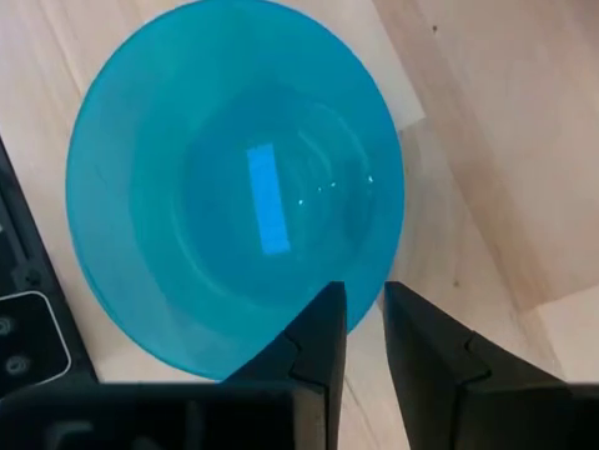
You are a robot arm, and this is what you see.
<question>Need to know the nearer one: the spot at pixel x=498, y=111 or the spot at pixel x=273, y=279.</question>
<answer>the spot at pixel x=498, y=111</answer>
<question>I'd like the distance from the camera to the bowl located at x=236, y=188.</question>
<answer>~17.2 cm</answer>
<question>Can you tell if the spot at pixel x=24, y=101 is more than 50 cm away from the camera? True or false?</question>
<answer>false</answer>
